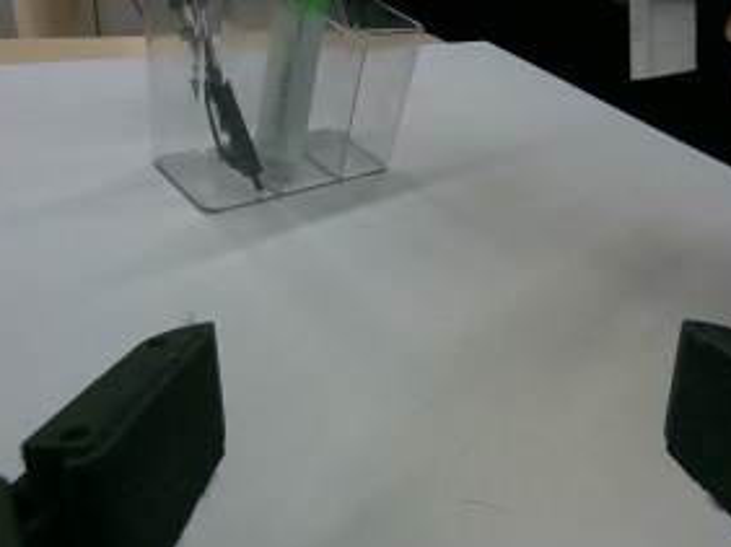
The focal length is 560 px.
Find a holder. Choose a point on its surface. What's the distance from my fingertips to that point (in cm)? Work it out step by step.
Where the fingertips would meet: pixel (449, 348), depth ~ 11.4 cm
Holder: pixel (278, 73), depth ~ 25.0 cm
Ahead = object depth - fingertip depth = 25.0 - 11.4 = 13.6 cm
Right of the fingertips ~ -6.4 cm
Down from the fingertips ~ -11.3 cm
Distance = sqrt(ahead**2 + right**2 + down**2) = sqrt(13.6**2 + (-6.4)**2 + (-11.3)**2) = 18.8 cm
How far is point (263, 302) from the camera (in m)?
0.237
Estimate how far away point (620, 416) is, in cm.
23.6
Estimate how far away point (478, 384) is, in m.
0.230
